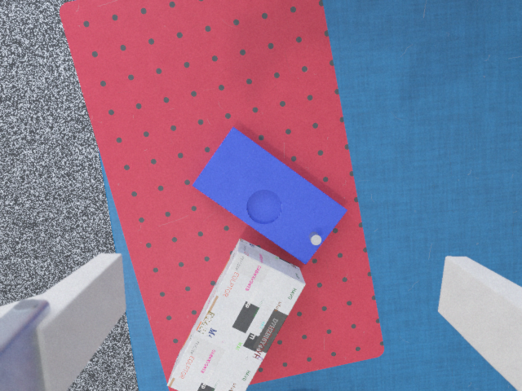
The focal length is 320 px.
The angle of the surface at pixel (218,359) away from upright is 90 degrees.
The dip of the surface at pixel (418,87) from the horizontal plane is 0 degrees.
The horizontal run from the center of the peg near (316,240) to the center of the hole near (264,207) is 5 centimetres.
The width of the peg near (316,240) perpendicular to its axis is 1 centimetre.
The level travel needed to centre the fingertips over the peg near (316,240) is 6 centimetres.
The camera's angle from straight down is 8 degrees.
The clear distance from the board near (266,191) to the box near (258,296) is 1 centimetre.
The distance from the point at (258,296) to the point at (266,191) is 9 centimetres.
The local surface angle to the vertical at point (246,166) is 90 degrees.
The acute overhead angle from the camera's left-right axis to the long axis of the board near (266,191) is 36 degrees.
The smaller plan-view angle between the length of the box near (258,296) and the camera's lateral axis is 62 degrees.
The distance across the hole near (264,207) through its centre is 3 centimetres.
